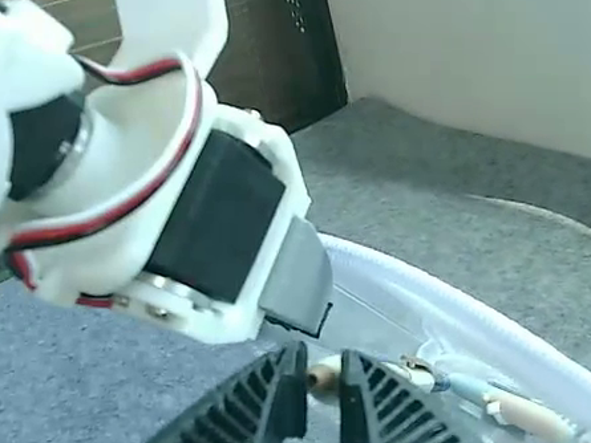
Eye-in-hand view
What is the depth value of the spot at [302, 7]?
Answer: 69.4 cm
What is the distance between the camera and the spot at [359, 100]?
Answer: 74.3 cm
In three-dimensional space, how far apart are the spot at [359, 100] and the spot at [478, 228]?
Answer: 33.2 cm
